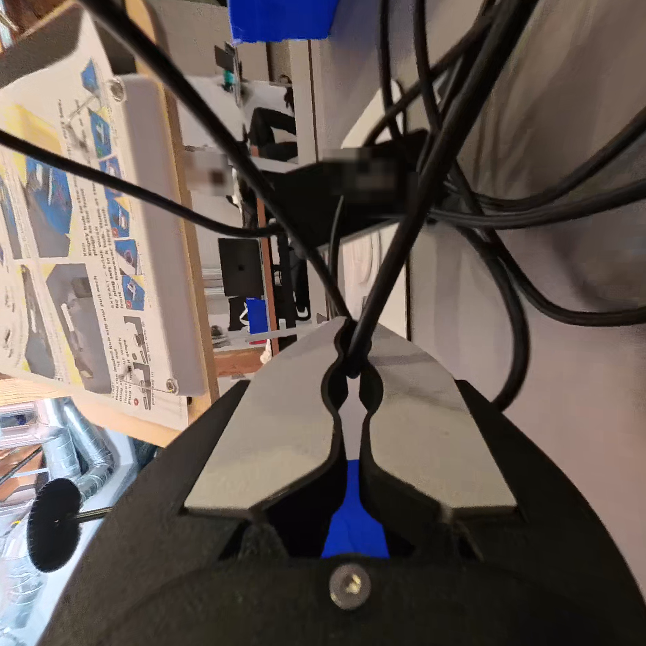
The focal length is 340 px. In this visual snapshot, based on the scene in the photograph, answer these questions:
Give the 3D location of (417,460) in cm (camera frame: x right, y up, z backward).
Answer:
(2.1, -3.0, -6.8)

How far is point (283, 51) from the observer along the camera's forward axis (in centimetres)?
506.0

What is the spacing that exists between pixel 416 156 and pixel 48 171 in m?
0.32

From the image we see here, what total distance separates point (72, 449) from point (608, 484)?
4.16m

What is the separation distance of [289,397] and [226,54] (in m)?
4.89

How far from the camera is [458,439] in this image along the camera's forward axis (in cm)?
7.2

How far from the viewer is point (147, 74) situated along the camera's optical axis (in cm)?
24.5

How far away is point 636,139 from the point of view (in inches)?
3.71

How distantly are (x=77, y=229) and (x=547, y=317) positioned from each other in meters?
0.36

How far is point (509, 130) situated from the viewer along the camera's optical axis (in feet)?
0.48

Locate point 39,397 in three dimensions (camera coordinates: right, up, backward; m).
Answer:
(-1.992, -0.564, -2.617)

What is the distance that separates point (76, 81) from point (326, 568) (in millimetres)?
359

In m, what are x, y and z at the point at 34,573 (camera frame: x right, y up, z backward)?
(-2.088, -1.869, -2.577)

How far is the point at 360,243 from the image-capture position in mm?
323

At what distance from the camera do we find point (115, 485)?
3608 mm

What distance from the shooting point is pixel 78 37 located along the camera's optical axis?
0.27m

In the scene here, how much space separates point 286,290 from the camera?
1840 mm

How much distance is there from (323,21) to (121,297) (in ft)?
1.12

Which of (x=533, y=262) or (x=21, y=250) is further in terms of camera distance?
(x=21, y=250)
